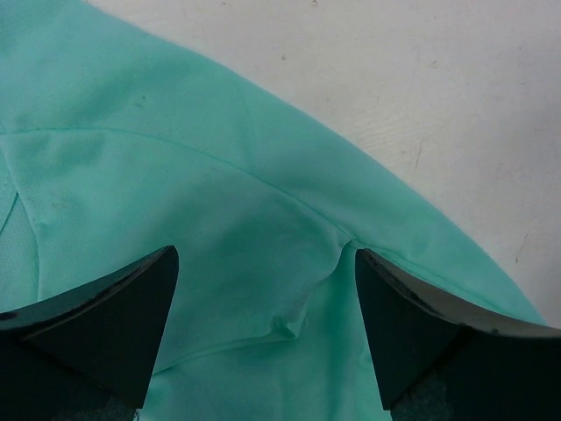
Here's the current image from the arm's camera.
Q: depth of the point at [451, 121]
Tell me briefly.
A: Roughly 22.1 centimetres.
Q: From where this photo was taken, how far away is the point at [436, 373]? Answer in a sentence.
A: It's about 7.3 centimetres away.
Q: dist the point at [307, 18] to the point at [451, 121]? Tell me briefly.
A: Somewhere around 11.2 centimetres.
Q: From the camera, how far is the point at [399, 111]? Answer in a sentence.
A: It's about 21.4 centimetres away.
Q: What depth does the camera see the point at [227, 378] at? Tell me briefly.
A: Looks like 19.2 centimetres.
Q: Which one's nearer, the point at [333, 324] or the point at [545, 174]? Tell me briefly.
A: Closer: the point at [333, 324]
